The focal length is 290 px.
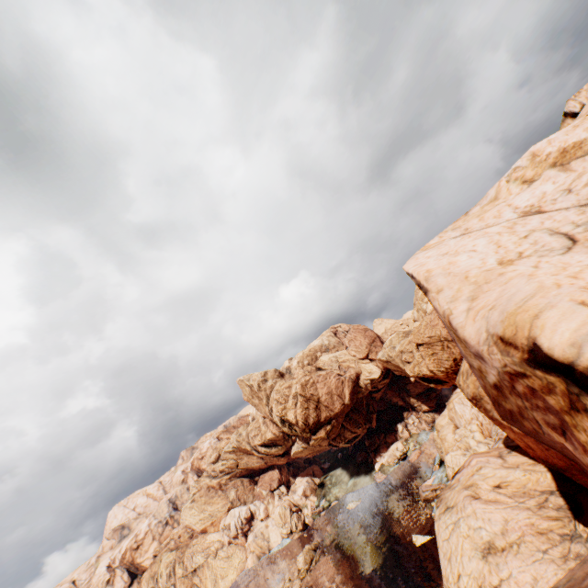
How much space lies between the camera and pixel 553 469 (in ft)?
55.7

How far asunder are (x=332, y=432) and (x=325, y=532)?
74.8 feet

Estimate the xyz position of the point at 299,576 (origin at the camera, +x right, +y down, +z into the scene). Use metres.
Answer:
(1.03, 57.78, 60.12)

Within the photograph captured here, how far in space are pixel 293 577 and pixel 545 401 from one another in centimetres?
8005

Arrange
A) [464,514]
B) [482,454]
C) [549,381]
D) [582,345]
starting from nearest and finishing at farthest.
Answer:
[582,345] < [549,381] < [464,514] < [482,454]

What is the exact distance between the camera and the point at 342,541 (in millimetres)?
62250

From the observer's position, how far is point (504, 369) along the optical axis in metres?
7.11

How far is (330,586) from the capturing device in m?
50.6

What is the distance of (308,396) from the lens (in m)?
76.2

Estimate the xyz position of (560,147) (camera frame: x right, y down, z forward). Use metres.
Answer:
(10.80, -5.93, 11.90)

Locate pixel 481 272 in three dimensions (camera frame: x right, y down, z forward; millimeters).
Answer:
(5787, -665, 9055)

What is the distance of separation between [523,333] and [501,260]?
376cm

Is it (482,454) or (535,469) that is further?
(482,454)

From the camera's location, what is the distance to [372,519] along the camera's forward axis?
204 feet

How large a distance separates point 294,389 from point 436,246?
72.6m

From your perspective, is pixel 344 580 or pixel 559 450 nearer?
pixel 559 450

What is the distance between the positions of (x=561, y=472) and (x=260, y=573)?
3482 inches

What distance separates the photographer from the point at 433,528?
4656 centimetres

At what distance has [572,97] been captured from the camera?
57.6ft

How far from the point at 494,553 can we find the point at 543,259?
50.6 feet

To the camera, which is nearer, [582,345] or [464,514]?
[582,345]

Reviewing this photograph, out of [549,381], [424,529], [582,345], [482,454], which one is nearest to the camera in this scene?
[582,345]

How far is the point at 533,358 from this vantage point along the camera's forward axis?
6113 millimetres
